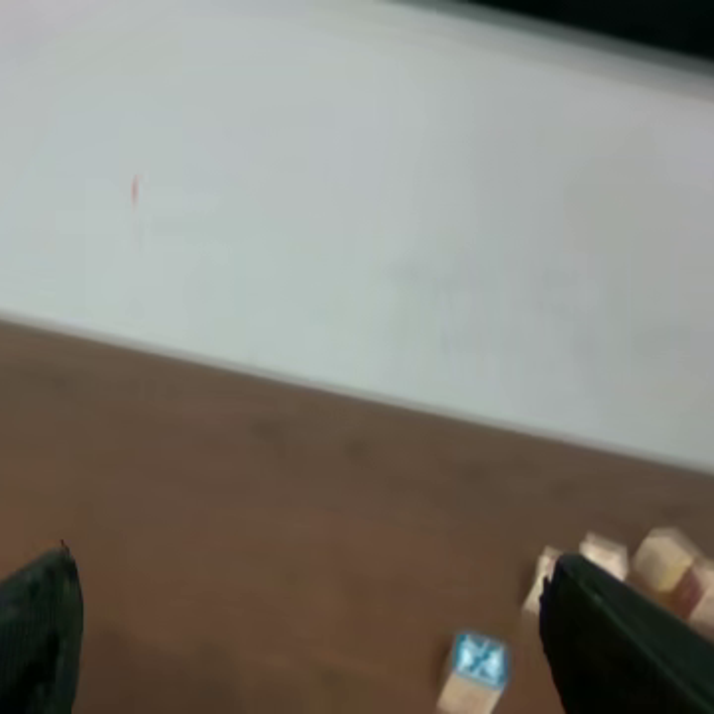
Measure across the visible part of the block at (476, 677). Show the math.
Actual span ≈ 3.2 cm
Opposite edges: (448, 670), (504, 685)
Span in pixels = sqrt((504 - 448)^2 + (685 - 670)^2) = 58 px
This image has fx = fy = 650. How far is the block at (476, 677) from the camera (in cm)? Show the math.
Distance = focal length * actual span / span in pixels = 650 * 3.2 / 58 = 35.9 cm
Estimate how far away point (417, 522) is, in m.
0.53
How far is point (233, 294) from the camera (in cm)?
65.2
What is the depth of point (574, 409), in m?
0.68
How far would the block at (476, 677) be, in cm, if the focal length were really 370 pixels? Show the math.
Distance = focal length * actual span / span in pixels = 370 * 3.2 / 58 = 20.4 cm
